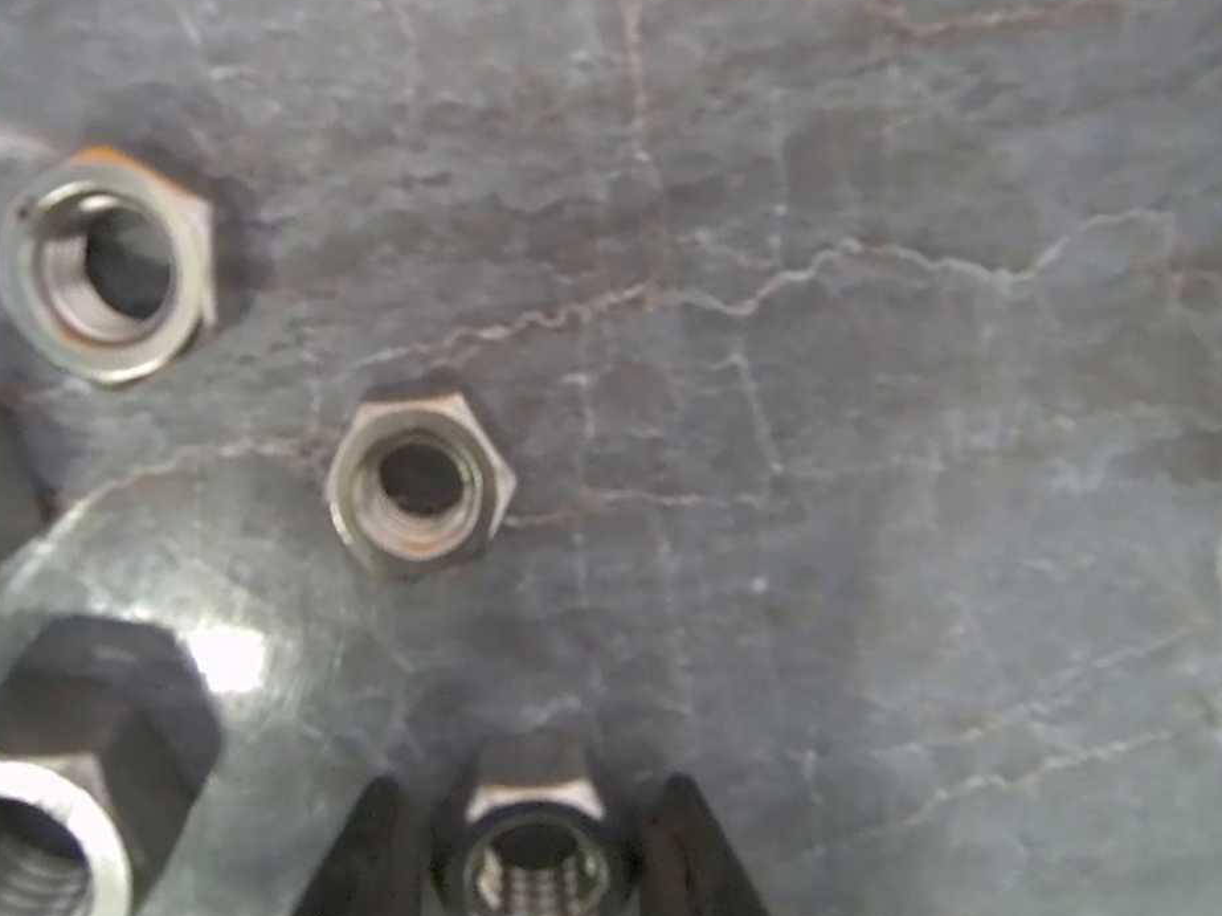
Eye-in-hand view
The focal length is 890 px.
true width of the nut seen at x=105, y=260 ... 2.1 centimeters
